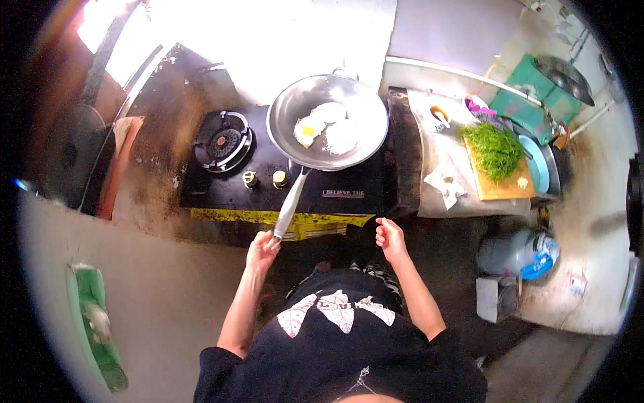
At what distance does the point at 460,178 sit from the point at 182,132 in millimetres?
1074

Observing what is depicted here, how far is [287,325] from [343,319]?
68 millimetres

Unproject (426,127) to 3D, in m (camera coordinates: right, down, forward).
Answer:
(0.354, -0.285, 0.661)

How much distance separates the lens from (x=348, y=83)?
0.543 meters

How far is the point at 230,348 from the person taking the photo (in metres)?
0.306

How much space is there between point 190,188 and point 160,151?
196 millimetres

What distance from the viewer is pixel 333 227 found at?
1.199 m

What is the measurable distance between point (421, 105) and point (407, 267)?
24.06 inches

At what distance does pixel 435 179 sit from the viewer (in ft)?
1.967

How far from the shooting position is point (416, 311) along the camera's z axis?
39.6 cm

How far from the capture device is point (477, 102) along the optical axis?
0.641m

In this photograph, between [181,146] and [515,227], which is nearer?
[181,146]

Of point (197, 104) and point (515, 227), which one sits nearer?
point (197, 104)

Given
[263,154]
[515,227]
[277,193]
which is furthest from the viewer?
[515,227]

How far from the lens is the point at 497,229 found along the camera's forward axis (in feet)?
3.210

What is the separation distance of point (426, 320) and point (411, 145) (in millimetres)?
537

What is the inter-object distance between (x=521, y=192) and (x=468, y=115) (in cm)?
38.4

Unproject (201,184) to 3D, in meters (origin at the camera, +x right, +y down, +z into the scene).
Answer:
(-0.490, -0.078, 0.669)

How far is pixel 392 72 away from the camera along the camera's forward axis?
658 millimetres

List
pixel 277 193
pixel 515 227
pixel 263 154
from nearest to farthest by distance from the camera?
pixel 277 193 < pixel 263 154 < pixel 515 227

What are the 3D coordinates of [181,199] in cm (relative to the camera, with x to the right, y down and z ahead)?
(-59.3, -2.3, 66.5)

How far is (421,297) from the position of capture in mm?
409
